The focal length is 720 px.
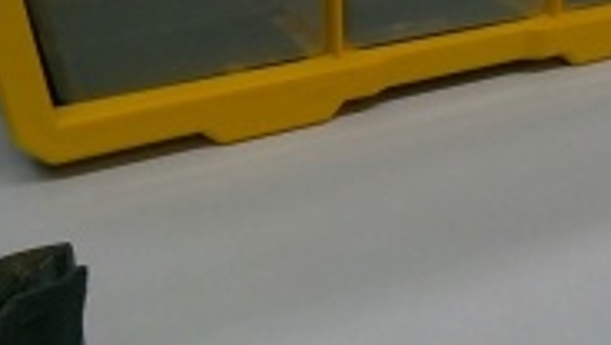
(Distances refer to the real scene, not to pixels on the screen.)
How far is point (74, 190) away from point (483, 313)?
164mm

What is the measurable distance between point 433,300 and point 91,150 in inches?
5.96

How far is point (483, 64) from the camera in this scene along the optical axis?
35.4 cm

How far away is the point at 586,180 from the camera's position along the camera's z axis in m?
0.275

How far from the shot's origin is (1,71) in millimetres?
270

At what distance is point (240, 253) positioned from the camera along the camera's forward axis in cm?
24.5

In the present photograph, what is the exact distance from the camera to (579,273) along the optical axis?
8.86 inches

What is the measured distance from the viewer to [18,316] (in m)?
0.079

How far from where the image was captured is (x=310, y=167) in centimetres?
29.4

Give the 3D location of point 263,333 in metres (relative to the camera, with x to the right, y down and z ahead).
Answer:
(-0.012, 0.047, 0.209)

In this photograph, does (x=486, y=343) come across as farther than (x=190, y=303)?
No

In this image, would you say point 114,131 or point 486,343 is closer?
point 486,343

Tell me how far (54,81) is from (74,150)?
0.089 ft

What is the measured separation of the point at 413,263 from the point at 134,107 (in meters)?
0.130

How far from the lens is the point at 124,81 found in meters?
0.300

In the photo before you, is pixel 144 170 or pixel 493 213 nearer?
pixel 493 213

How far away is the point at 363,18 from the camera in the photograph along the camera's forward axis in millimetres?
328

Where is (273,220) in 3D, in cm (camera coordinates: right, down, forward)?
(-1.1, 1.8, 26.1)

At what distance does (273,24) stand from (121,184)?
0.092 m

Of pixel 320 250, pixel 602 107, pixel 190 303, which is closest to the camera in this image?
pixel 190 303

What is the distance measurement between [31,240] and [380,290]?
0.405ft

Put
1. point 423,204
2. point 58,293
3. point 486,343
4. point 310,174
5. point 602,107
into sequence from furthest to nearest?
point 602,107
point 310,174
point 423,204
point 486,343
point 58,293

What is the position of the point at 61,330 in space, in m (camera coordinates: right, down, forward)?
(-0.029, 0.019, 0.087)
